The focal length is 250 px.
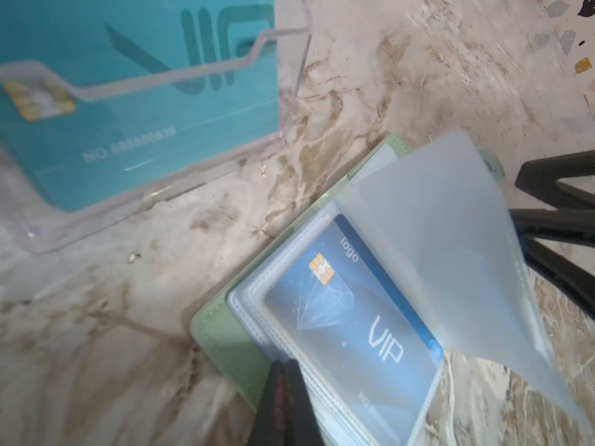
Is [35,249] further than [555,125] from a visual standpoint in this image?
No

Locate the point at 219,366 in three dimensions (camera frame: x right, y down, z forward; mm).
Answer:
(-28, 48, 87)

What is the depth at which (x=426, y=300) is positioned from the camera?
0.421 ft

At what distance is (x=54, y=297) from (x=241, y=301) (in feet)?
0.187

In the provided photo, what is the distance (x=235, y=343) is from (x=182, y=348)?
19 mm

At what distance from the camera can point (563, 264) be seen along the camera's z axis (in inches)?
4.52

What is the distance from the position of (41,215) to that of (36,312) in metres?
0.027

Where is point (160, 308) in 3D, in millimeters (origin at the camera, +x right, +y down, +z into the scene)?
(-48, 28, 84)

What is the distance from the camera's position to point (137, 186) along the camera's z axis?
0.083m

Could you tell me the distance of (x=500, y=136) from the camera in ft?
0.845

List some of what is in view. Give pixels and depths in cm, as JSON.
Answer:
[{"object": "blue card", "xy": [349, 327], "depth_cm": 10.4}, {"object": "teal card", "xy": [105, 116], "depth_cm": 6.8}]

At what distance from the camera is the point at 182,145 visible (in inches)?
3.45

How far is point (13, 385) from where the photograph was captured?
63 mm

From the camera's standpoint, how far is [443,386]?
0.140 metres

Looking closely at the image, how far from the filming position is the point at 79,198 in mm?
72

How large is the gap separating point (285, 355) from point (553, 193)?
154mm

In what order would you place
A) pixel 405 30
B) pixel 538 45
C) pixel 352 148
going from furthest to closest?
1. pixel 538 45
2. pixel 405 30
3. pixel 352 148

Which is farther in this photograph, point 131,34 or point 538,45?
point 538,45
